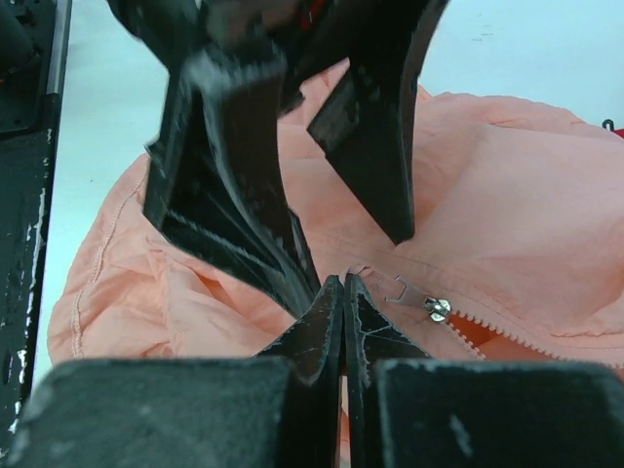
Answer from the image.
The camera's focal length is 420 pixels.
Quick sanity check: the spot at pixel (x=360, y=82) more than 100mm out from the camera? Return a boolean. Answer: true
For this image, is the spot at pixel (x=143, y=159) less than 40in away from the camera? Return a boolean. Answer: true
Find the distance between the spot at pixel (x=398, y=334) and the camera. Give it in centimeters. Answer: 8.9
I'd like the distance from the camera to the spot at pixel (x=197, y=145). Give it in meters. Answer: 0.132
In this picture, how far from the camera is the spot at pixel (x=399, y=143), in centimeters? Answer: 17.9
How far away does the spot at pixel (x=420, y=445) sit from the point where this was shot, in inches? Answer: 1.2
